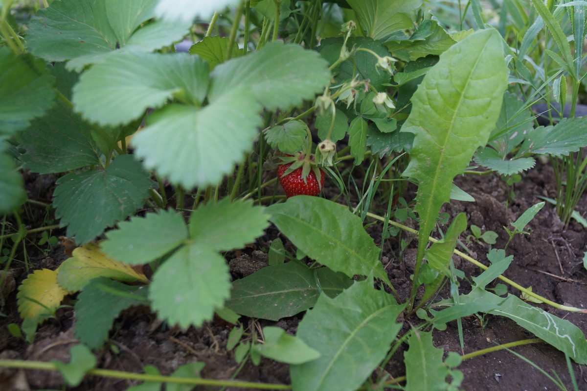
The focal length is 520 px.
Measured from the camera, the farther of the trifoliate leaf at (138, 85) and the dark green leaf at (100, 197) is the dark green leaf.
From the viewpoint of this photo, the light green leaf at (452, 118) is 11.4 inches away.
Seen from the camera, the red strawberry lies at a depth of 12.0 inches.
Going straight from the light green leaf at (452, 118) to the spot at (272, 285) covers 5.4 inches.
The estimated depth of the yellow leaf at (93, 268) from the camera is 10.5 inches.
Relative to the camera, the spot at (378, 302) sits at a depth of 10.8 inches.
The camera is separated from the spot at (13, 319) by 10.6 inches.
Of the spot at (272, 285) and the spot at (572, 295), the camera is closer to the spot at (272, 285).
